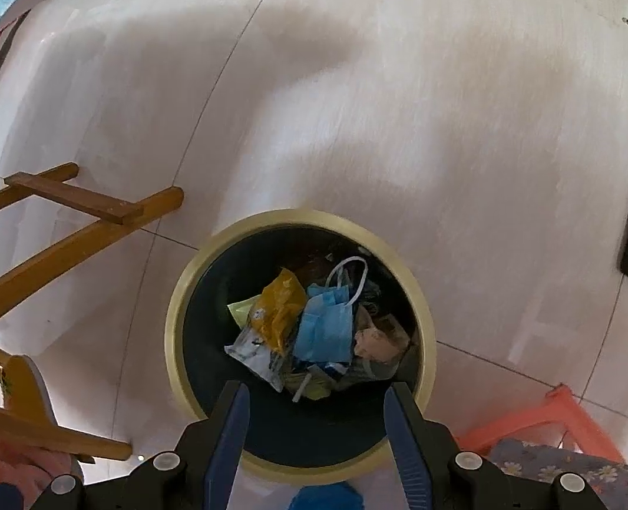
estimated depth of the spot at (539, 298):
48.1 cm
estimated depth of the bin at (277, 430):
35.7 cm
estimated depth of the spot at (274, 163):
59.1 cm
